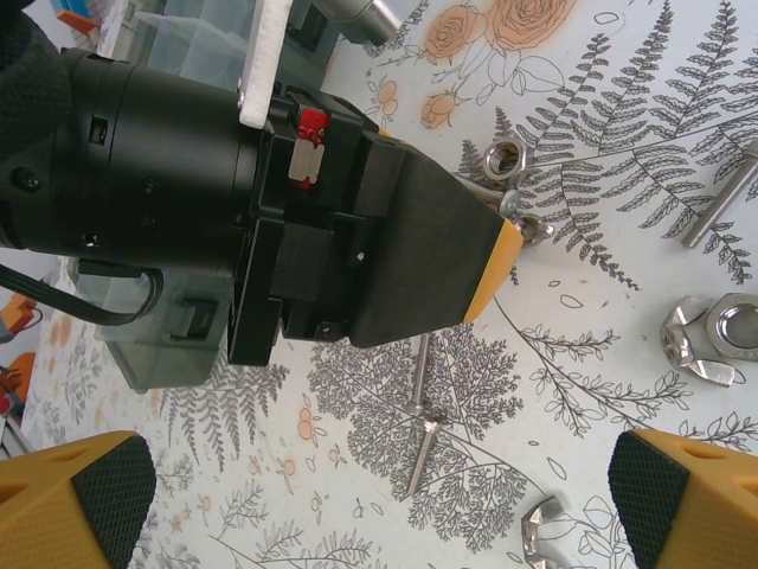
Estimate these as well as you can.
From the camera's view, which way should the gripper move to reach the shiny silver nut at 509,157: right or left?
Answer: Right
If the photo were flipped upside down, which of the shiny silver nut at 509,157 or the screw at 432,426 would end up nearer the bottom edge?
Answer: The shiny silver nut
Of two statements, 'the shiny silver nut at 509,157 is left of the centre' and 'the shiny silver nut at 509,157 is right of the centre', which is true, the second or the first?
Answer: The second
